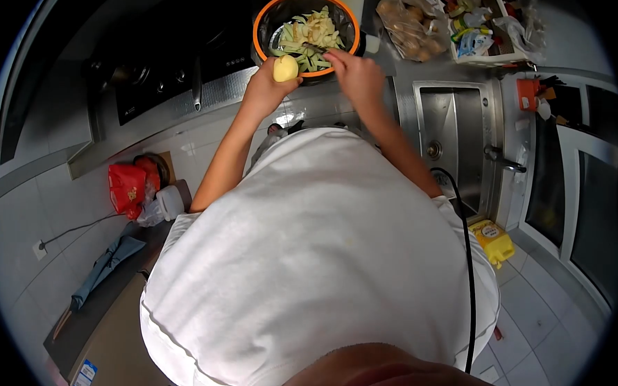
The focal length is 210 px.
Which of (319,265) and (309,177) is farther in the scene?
(309,177)

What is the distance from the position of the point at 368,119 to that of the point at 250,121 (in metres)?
0.211

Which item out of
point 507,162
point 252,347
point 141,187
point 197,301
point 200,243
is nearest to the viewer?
point 252,347

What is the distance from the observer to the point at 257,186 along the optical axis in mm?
290

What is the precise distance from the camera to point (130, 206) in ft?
3.609

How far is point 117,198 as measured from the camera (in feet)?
3.211

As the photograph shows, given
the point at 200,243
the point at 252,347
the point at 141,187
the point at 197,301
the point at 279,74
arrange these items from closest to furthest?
1. the point at 252,347
2. the point at 197,301
3. the point at 200,243
4. the point at 279,74
5. the point at 141,187

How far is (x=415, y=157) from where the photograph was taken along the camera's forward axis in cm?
37.8

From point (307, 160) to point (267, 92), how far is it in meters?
0.138

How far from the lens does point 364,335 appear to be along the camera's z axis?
145 mm

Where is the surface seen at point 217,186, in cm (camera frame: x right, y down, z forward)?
(-16.8, -1.1, 37.0)

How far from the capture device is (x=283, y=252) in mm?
219

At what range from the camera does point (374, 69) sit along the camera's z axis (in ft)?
1.075

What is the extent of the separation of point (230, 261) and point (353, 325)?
14.2cm

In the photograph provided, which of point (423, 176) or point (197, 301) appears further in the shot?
point (423, 176)

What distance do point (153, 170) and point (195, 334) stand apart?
152.8cm

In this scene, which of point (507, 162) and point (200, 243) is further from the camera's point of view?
point (507, 162)

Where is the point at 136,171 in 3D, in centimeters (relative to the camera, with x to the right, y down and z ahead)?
(-123.8, -15.0, 115.8)

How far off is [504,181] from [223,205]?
114.9 cm

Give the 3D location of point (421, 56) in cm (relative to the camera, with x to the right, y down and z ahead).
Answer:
(40.7, -48.9, 57.5)

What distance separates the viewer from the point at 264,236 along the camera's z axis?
233 mm

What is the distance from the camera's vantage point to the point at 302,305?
0.572ft

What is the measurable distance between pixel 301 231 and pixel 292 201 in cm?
4.4
